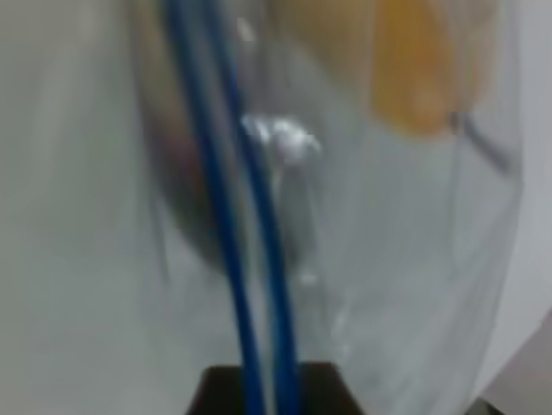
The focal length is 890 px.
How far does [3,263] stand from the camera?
0.165m

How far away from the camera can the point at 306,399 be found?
108mm

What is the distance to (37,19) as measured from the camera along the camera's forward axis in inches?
5.74

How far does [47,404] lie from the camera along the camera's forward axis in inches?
7.62

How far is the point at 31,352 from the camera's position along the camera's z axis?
0.599ft

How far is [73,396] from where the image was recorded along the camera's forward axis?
0.199m

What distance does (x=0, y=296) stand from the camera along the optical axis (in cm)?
16.9
